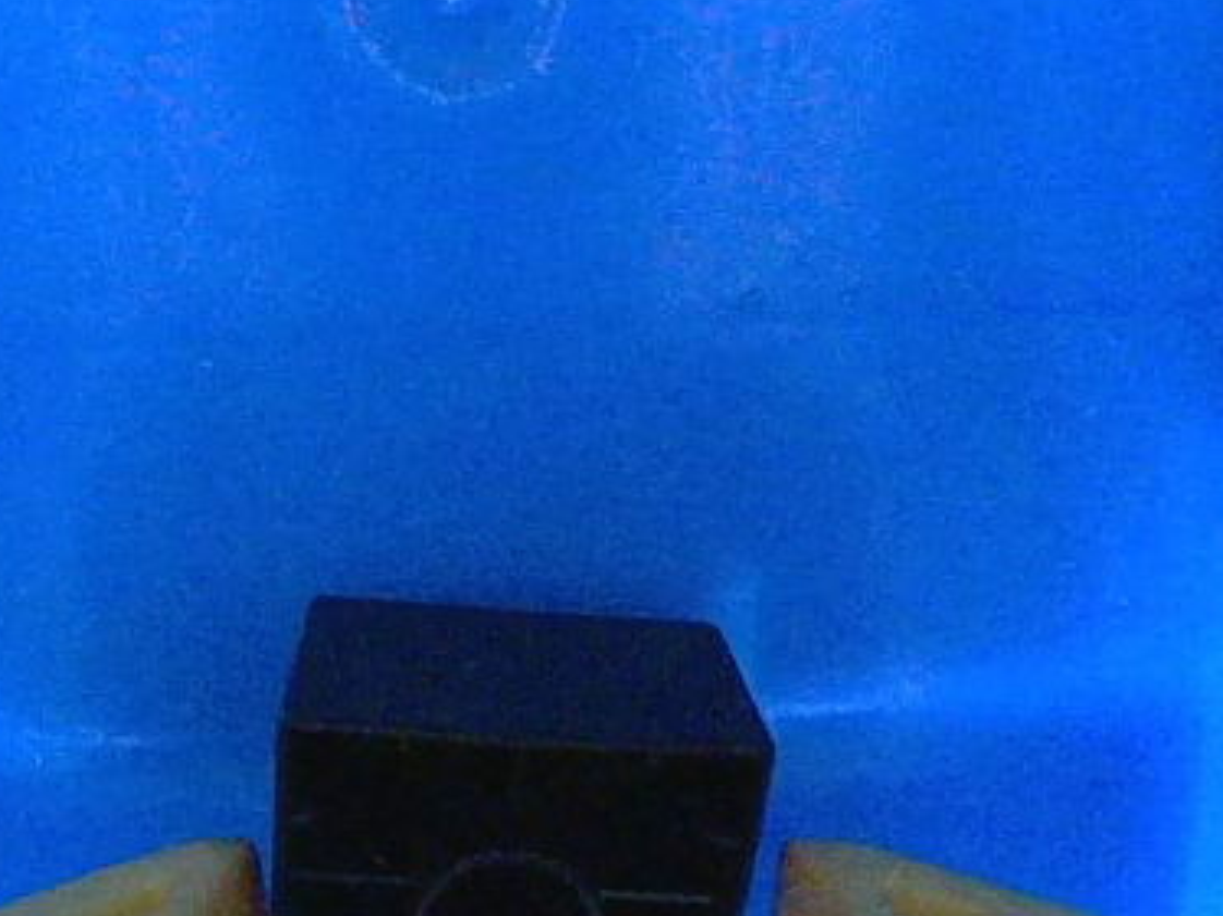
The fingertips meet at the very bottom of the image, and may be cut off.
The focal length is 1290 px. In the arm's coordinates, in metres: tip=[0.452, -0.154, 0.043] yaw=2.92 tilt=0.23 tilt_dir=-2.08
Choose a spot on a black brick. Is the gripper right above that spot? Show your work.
Black brick: at (515, 904)
Going straight down, the gripper lands at: (518, 909)
Offset right in the image ≈ 0.000 m
Offset up in the image ≈ 0.004 m
Image right, in the arm's axes = (cos(yaw), sin(yaw)) = (cos(2.92), sin(2.92)) = (-0.976, 0.220)
Image up, in the arm's axes = (-sin(yaw), cos(yaw)) = (-0.220, -0.976)
Move = offset right × image right + offset up × image up = 0.000 × (-0.976, 0.220) + 0.004 × (-0.220, -0.976) = (-0.001, -0.004) m
Goal = tip + move = (0.452, -0.154) + (-0.001, -0.004) = (0.451, -0.158) m
Length of the move = √((-0.001)² + (-0.004)²) = 0.004 m
Lined up (within 0.02 m)? 0.004 < 0.02, so yes
